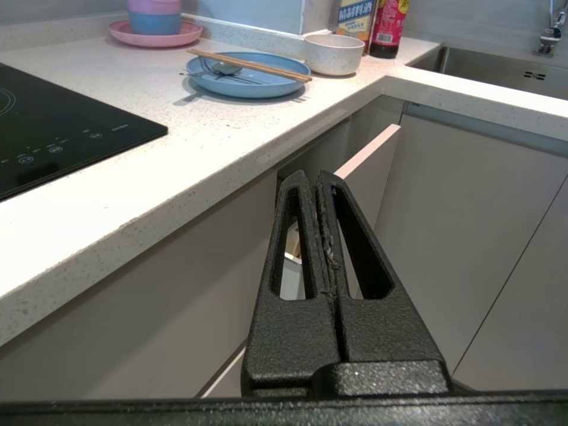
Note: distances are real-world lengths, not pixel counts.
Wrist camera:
Measure the straight-line distance from the point at (215, 295) to the point at (373, 29). No need to be exact. -> 0.67 m.
how far is the point at (464, 261) from the point at (471, 19) in real life
No need to be exact. -> 0.73 m.
For this photo, is the point at (215, 295) or the point at (373, 29) closer to the camera? -> The point at (215, 295).
Work out how far the point at (500, 202) is from the camera's viewpoint. No need to be exact. -> 0.76 m.
Tell me which of the point at (231, 66) and the point at (471, 19) sits nearer to the lens. -> The point at (231, 66).
